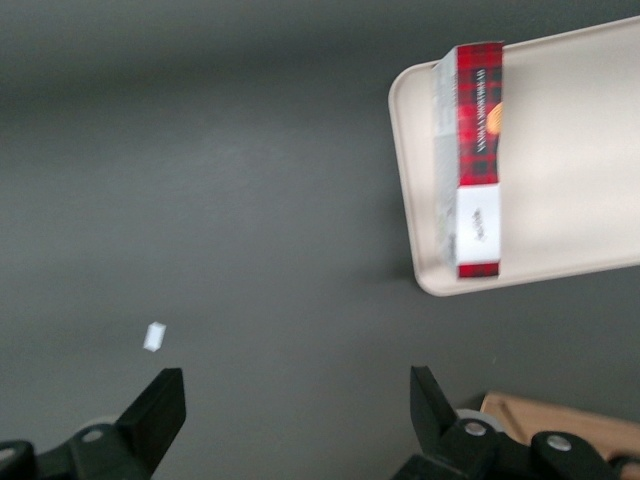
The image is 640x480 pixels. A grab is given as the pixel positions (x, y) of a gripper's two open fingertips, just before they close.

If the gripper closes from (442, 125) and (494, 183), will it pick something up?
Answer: No

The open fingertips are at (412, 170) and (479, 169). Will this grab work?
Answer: No

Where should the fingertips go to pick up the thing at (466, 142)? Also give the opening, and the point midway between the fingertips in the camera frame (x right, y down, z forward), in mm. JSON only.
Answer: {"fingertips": [[434, 175], [502, 176]], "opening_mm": 71, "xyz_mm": [155, -74, 412]}

